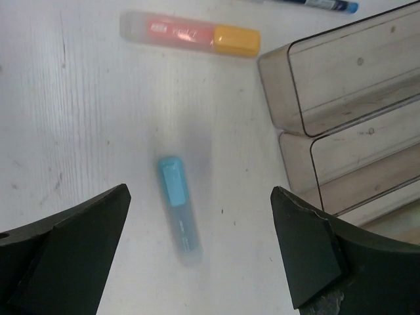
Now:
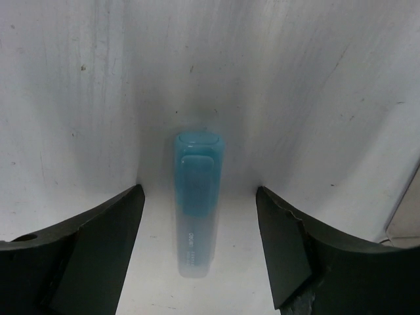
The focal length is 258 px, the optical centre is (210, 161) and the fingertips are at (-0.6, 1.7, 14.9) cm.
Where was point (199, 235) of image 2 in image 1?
[187, 221]
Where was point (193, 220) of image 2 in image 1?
[179, 209]
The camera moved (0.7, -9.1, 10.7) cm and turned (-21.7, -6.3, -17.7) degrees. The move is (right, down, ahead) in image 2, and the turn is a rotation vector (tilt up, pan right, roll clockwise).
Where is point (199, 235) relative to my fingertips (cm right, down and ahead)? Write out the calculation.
Same point in image 1: (187, 221)
Lens distortion: small
Without the rotation = (187, 221) rotated by (21.7, 6.3, 17.7) degrees = (214, 118)
Shift in y = 118 − 235 = -117 px
Pixels from centre = 118 − 161 = -43 px
Depth = (focal length × move down − pixels from centre × move ahead) ÷ shift = (258 × (-9.1) − (-43) × 10.7) ÷ (-117) = (-2347.8 − (-460.1)) ÷ (-117) = -1887.7 ÷ (-117) = 16.1 cm
Right of the camera = (x − centre x) × depth ÷ focal length = (199 − 210) × 16.1 ÷ 258 = -0.7 cm
Down from the camera = (y − centre y) × depth ÷ focal length = (235 − 161) × 16.1 ÷ 258 = 4.6 cm
From the fingertips = (right, down, depth) − fingertips = (-0.7, 4.6, 16.1) − (-0.6, 1.7, 14.9) = (-0.1, 2.9, 1.2) cm
Between the fingers? no
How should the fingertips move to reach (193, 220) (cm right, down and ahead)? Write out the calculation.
Same point in image 1: (179, 209)
Lens distortion: small
Without the rotation = (179, 209) rotated by (21.7, 6.3, 17.7) degrees = (209, 104)
Shift in y = 104 − 220 = -116 px
Pixels from centre = 104 − 161 = -57 px
Depth = (focal length × move down − pixels from centre × move ahead) ÷ shift = (258 × (-9.1) − (-57) × 10.7) ÷ (-116) = (-2347.8 − (-609.9)) ÷ (-116) = -1737.9 ÷ (-116) = 15.0 cm
Right of the camera = (x − centre x) × depth ÷ focal length = (193 − 210) × 15.0 ÷ 258 = -1.0 cm
Down from the camera = (y − centre y) × depth ÷ focal length = (220 − 161) × 15.0 ÷ 258 = 3.4 cm
From the fingertips = (right, down, depth) − fingertips = (-1.0, 3.4, 15.0) − (-0.6, 1.7, 14.9) = (-0.4, 1.7, 0.1) cm
Between the fingers? maybe
